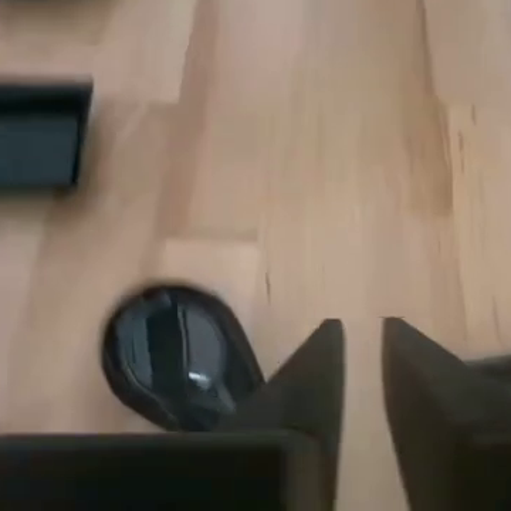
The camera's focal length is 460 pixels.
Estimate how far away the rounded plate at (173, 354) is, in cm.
16.4
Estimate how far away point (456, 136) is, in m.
0.25
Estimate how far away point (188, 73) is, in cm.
24.6
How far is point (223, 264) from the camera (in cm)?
20.1
